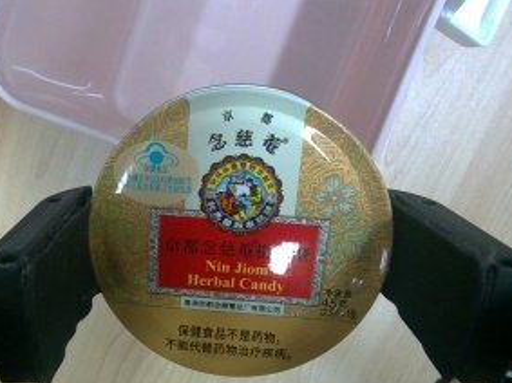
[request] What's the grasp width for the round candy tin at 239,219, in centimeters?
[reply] 6.6 centimeters
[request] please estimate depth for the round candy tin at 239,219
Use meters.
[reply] 0.084 meters
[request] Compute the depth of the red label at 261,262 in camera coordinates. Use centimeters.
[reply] 8.6 centimeters
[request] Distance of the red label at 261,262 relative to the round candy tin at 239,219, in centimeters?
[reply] 1.1 centimeters
